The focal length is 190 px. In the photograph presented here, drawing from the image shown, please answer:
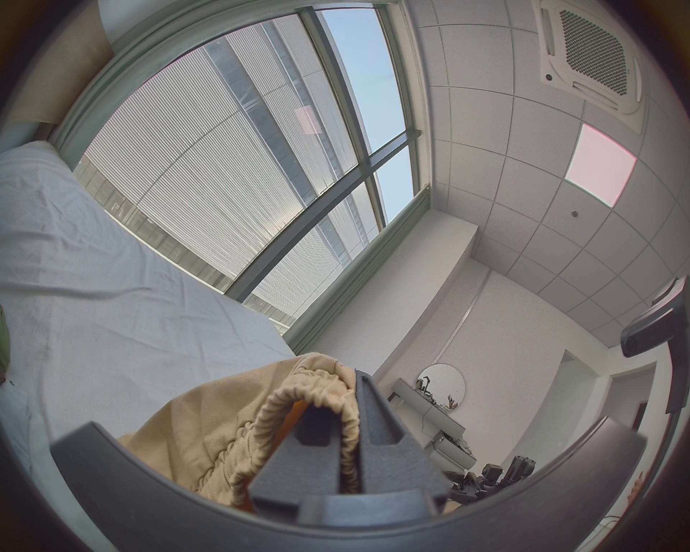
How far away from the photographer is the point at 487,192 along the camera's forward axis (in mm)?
1720

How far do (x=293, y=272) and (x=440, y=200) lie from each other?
2255mm

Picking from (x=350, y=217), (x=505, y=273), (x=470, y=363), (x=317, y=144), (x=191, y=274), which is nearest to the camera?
(x=191, y=274)

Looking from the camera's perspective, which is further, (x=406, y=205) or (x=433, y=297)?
(x=406, y=205)

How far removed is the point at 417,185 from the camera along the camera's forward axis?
7.876 ft

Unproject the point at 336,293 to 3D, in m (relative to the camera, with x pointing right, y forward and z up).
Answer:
(-0.084, 1.942, -0.181)

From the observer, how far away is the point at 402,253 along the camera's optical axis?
2369mm

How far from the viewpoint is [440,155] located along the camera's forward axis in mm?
1846

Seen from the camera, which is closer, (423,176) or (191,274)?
(191,274)

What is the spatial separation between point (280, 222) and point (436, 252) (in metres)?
1.89

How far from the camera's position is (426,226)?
2.47 meters

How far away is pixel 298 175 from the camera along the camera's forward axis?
4.245ft

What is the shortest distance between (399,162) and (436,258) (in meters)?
1.25

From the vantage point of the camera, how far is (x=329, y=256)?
6.083ft

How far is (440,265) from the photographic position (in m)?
2.13

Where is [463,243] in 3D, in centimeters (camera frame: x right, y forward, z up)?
(155.8, 217.4, 42.9)

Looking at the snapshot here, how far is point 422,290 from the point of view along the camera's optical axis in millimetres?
2044

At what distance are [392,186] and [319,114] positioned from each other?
4.073ft

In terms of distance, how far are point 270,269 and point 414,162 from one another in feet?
7.24

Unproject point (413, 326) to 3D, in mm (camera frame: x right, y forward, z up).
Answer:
(760, 1930, -553)

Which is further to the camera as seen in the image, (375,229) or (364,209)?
(375,229)

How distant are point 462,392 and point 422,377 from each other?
1.922 ft

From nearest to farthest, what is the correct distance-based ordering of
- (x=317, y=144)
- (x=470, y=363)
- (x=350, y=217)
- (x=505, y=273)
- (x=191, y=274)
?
1. (x=191, y=274)
2. (x=317, y=144)
3. (x=350, y=217)
4. (x=470, y=363)
5. (x=505, y=273)
